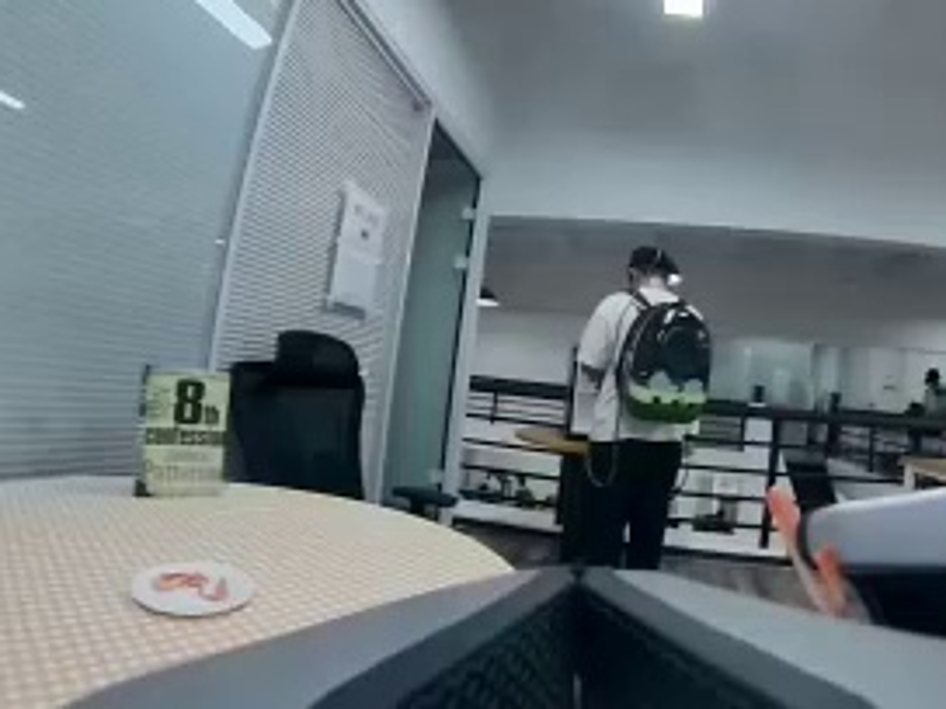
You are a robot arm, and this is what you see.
the backpack @ (669, 342) span across (metres): 0.33
straight-line distance the plate @ (182, 589) to the backpack @ (669, 342) (metres): 1.67
